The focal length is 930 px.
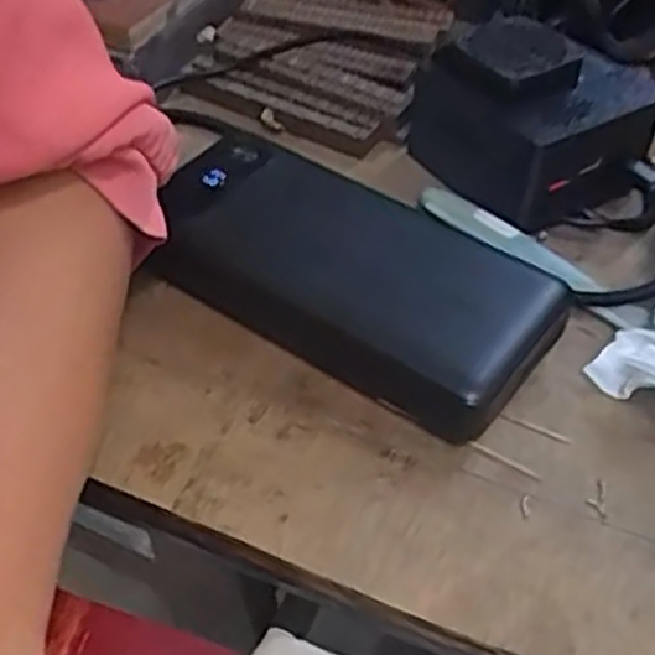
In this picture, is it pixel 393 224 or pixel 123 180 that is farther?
pixel 393 224

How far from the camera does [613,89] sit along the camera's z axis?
38.0cm

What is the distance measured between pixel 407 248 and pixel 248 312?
0.062 meters

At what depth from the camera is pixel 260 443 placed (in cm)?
30.6

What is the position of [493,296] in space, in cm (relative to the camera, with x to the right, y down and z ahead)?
(5.7, -1.0, 32.1)

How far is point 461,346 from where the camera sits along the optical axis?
305 millimetres

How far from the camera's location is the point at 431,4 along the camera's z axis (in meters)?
0.492

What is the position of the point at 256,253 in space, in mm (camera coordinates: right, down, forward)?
(-25, -26, 325)

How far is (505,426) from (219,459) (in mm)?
97

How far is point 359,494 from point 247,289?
84 millimetres

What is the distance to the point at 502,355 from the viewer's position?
0.303 metres

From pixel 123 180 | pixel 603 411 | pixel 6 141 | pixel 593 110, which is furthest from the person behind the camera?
pixel 593 110

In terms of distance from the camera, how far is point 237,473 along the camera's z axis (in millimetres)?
297

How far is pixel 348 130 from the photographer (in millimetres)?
423

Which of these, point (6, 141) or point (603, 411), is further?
point (603, 411)

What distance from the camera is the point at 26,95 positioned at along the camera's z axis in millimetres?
253

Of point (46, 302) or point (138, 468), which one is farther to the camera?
point (138, 468)

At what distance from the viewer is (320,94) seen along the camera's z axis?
0.433 meters

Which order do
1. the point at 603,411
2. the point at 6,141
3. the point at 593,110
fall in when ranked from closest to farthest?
the point at 6,141, the point at 603,411, the point at 593,110

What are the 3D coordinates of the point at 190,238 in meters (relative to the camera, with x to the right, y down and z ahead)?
(-0.049, -0.032, 0.332)

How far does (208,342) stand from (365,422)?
0.066 m

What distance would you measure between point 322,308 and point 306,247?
26mm

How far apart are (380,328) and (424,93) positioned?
140 mm
